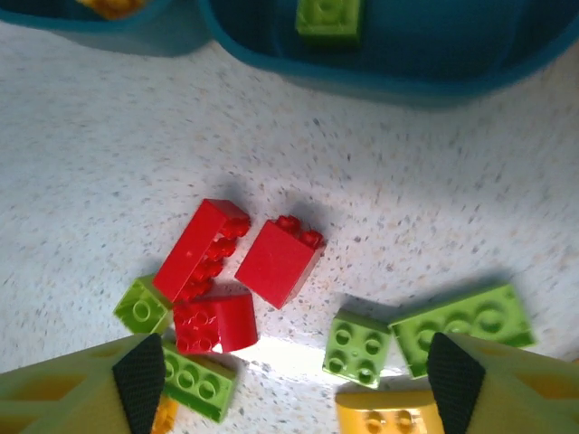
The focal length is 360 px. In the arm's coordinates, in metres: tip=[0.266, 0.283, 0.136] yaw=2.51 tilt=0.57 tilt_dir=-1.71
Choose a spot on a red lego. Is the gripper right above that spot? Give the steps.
Red lego: pixel (194, 261)
Where the gripper would land: (355, 286)
Error right in the picture ≈ -0.087 m
Error up in the picture ≈ 0.016 m
Picture right, in the arm's axes = (cos(yaw), sin(yaw)) = (cos(2.51), sin(2.51)) = (-0.807, 0.590)
Picture up, in the arm's axes = (-sin(yaw), cos(yaw)) = (-0.590, -0.807)
Move = error right × picture right + error up × picture up = -0.087 × (-0.807, 0.590) + 0.016 × (-0.590, -0.807) = (0.061, -0.064) m
Target = tip + move = (0.266, 0.283) + (0.061, -0.064) = (0.327, 0.219) m
Length of the move = √(0.061² + (-0.064)²) = 0.088 m
Lined up (within 0.02 m)? 0.088 ≥ 0.02, so no
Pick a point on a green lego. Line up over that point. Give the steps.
Green lego: pixel (358, 339)
Where the gripper would land: (355, 286)
Error right in the picture ≈ 0.004 m
Error up in the picture ≈ -0.026 m
Picture right, in the arm's axes = (cos(yaw), sin(yaw)) = (cos(2.51), sin(2.51)) = (-0.807, 0.590)
Picture up, in the arm's axes = (-sin(yaw), cos(yaw)) = (-0.590, -0.807)
Move = error right × picture right + error up × picture up = 0.004 × (-0.807, 0.590) + (-0.026) × (-0.590, -0.807) = (0.012, 0.023) m
Target = tip + move = (0.266, 0.283) + (0.012, 0.023) = (0.278, 0.306) m
Length of the move = √(0.012² + 0.023²) = 0.026 m
Lined up already (within 0.02 m)? 0.026 ≥ 0.02, so no
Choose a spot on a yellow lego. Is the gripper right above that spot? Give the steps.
Yellow lego: pixel (365, 411)
Where the gripper would land: (355, 286)
Error right in the picture ≈ 0.007 m
Error up in the picture ≈ -0.065 m
Picture right, in the arm's axes = (cos(yaw), sin(yaw)) = (cos(2.51), sin(2.51)) = (-0.807, 0.590)
Picture up, in the arm's axes = (-sin(yaw), cos(yaw)) = (-0.590, -0.807)
Move = error right × picture right + error up × picture up = 0.007 × (-0.807, 0.590) + (-0.065) × (-0.590, -0.807) = (0.033, 0.057) m
Target = tip + move = (0.266, 0.283) + (0.033, 0.057) = (0.299, 0.340) m
Length of the move = √(0.033² + 0.057²) = 0.066 m
Lined up (within 0.02 m)? 0.066 ≥ 0.02, so no
